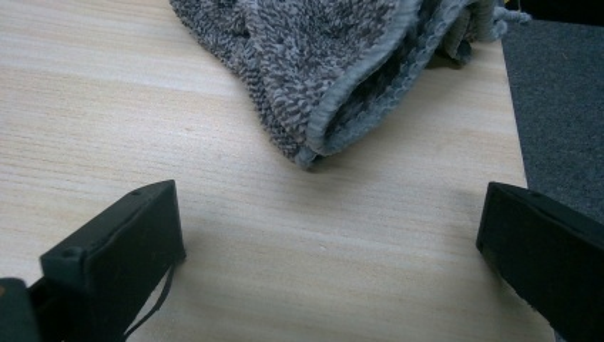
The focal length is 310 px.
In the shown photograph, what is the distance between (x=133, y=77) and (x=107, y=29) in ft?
0.119

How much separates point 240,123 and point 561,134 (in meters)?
1.010

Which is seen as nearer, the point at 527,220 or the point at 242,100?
the point at 527,220

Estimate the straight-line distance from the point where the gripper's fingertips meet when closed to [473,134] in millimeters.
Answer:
59

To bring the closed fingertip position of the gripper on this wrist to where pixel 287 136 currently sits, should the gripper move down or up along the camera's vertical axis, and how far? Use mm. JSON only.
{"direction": "up", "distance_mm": 18}

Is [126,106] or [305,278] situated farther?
[126,106]

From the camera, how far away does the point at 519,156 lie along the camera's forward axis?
0.365ft

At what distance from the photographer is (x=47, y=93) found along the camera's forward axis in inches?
4.95

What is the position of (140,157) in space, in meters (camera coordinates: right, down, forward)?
(-0.058, -0.005, 0.112)

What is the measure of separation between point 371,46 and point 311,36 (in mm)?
28

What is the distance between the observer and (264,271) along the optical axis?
0.093 meters

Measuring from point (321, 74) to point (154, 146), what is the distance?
0.225ft

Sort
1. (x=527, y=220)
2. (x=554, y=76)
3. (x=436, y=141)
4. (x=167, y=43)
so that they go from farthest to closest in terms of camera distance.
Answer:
(x=554, y=76) → (x=167, y=43) → (x=436, y=141) → (x=527, y=220)

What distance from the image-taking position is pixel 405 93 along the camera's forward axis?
88mm

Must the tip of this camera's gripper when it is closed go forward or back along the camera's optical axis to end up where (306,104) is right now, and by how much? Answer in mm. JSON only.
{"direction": "back", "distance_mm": 31}

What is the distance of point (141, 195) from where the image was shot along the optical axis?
72 mm

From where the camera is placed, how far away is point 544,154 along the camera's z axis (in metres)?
0.794

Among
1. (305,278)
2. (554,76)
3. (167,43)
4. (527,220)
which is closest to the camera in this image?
(527,220)

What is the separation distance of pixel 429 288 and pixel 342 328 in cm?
2.8

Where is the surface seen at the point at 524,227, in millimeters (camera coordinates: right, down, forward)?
(51, 13, 69)

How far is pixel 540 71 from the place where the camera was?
923 mm

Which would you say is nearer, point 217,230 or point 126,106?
point 217,230

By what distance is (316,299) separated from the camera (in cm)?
9.0

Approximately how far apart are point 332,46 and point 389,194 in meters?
0.053

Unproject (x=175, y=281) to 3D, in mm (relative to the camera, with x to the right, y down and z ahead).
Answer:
(-37, 33, 92)

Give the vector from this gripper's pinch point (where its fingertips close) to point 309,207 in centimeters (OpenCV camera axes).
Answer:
(-0.6, 0.6, -1.0)

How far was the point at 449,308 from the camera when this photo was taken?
8.8 centimetres
